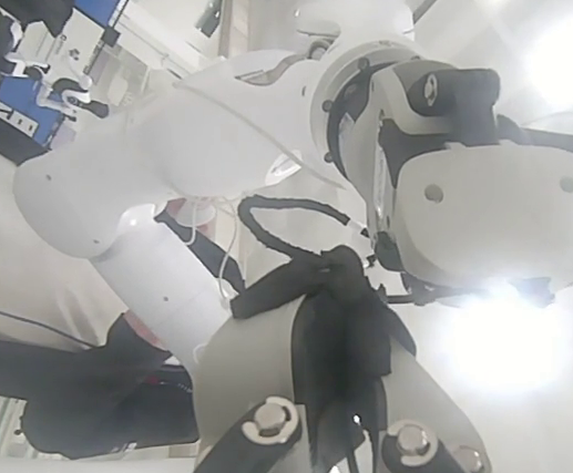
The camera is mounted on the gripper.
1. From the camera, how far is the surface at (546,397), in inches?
166.3
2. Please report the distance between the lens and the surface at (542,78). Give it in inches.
225.6
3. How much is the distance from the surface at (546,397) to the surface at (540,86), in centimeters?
358.9
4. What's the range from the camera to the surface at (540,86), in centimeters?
572.2
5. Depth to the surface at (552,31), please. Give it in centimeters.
587.9
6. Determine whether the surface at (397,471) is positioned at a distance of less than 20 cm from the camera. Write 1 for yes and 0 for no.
1
